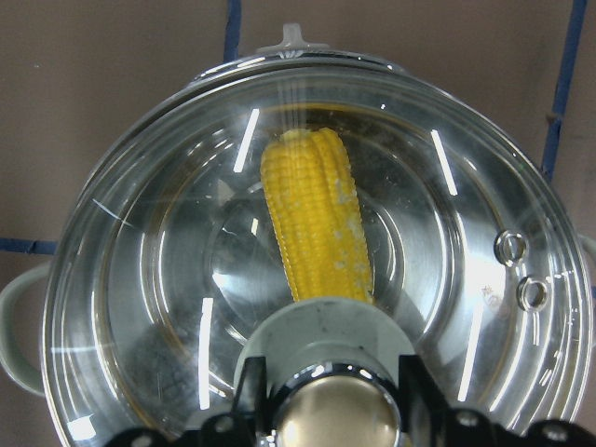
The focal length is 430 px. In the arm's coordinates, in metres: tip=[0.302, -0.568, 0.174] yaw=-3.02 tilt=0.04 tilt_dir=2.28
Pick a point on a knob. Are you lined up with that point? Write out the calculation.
Knob: pixel (336, 415)
Where the gripper would land: (332, 382)
Gap right in the picture ≈ -0.002 m
Gap up in the picture ≈ 0.002 m
Picture right, in the arm's axes = (cos(yaw), sin(yaw)) = (cos(-3.02), sin(-3.02)) = (-0.993, -0.121)
Picture up, in the arm's axes = (-sin(yaw), cos(yaw)) = (0.121, -0.993)
Move = gap right · picture right + gap up · picture up = -0.002 · (-0.993, -0.121) + 0.002 · (0.121, -0.993) = (0.002, -0.002) m
Goal = tip + move = (0.302, -0.568) + (0.002, -0.002) = (0.304, -0.570) m
Length of the move = √(0.002² + (-0.002)²) = 0.003 m
Lined up (within 0.02 m)? 0.003 < 0.02, so yes
